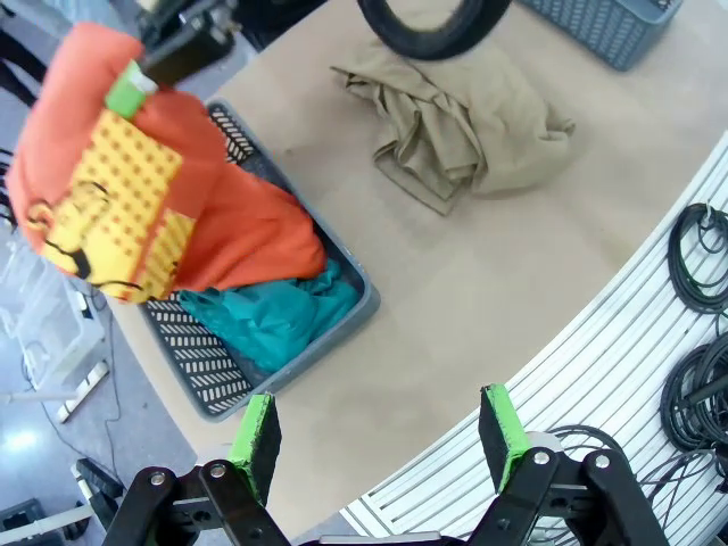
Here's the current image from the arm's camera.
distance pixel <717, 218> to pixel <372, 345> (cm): 61.8
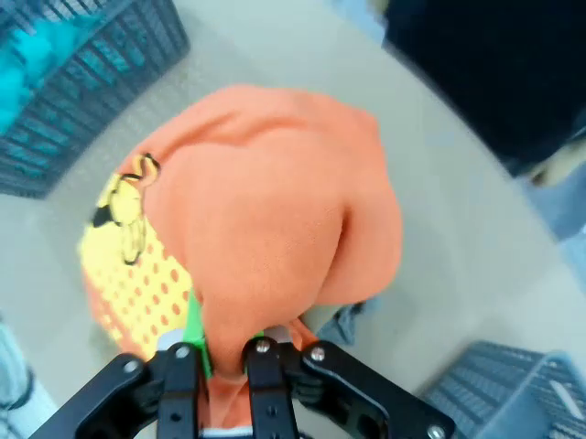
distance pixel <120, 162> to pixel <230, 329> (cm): 30.7
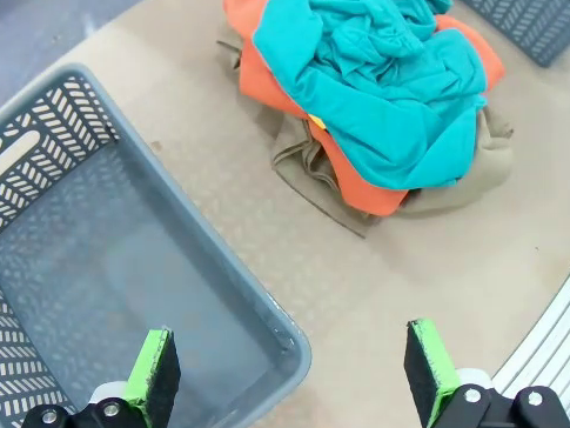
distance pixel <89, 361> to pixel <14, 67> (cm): 158.9
